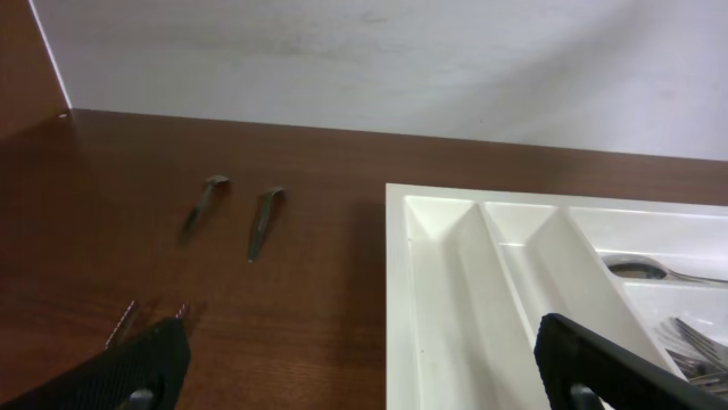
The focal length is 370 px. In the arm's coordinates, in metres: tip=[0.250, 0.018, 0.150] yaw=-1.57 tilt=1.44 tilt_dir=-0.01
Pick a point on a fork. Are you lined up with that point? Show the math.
Fork: at (706, 342)
Where the gripper would land if lowered vertically: below the picture
Offset right in the picture ≈ 0.280 m
Offset up in the picture ≈ 0.121 m
Picture right, in the arm's axes = (cos(yaw), sin(yaw)) = (cos(-1.57), sin(-1.57)) = (0.001, -1.000)
Picture up, in the arm's axes = (-sin(yaw), cos(yaw)) = (1.000, 0.001)
Move = offset right × picture right + offset up × picture up = 0.280 × (0.001, -1.000) + 0.121 × (1.000, 0.001) = (0.121, -0.280) m
Target = tip + move = (0.250, 0.018) + (0.121, -0.280) = (0.371, -0.262) m
Length of the move = √(0.121² + (-0.280)²) = 0.305 m
Lined up (within 0.02 m)? 0.305 ≥ 0.02, so no
